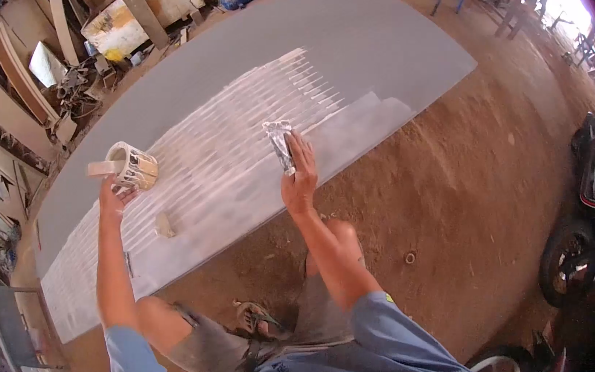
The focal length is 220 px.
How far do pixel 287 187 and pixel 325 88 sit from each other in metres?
0.30

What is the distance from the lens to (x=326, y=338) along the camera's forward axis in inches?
17.16

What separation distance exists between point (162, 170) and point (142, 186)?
81mm

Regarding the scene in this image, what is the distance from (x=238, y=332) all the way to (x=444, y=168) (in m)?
0.97

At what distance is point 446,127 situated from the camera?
84.8 cm

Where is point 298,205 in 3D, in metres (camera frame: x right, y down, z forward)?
(0.003, 0.037, 0.433)

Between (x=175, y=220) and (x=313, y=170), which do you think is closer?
(x=313, y=170)

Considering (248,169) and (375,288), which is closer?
(375,288)

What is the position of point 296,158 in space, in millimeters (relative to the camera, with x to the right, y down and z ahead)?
(-3, -52, 428)

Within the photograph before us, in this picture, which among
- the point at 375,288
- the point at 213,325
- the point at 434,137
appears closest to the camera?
the point at 375,288

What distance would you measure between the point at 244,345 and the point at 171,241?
1.078 ft

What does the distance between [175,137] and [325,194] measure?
0.53 metres

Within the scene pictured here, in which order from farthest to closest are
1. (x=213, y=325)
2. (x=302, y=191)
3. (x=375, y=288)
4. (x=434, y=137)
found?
(x=434, y=137), (x=213, y=325), (x=302, y=191), (x=375, y=288)

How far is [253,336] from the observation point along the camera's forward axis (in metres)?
0.51

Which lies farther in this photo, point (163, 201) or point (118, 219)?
point (163, 201)

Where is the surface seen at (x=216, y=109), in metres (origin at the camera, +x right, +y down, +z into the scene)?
(-0.221, -0.213, 0.564)

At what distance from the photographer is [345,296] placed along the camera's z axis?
355 mm

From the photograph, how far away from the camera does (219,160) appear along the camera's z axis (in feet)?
1.75

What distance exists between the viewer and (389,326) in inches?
10.43

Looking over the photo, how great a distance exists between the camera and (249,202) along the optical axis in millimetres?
505

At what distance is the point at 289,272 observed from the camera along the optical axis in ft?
2.50

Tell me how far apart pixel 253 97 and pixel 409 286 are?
0.86 metres

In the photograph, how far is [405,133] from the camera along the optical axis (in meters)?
0.83
